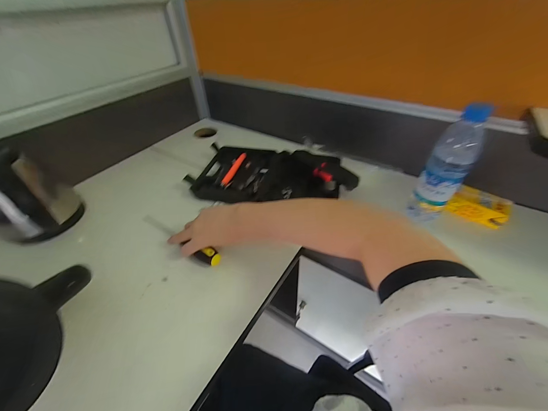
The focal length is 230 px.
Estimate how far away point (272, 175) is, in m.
0.550
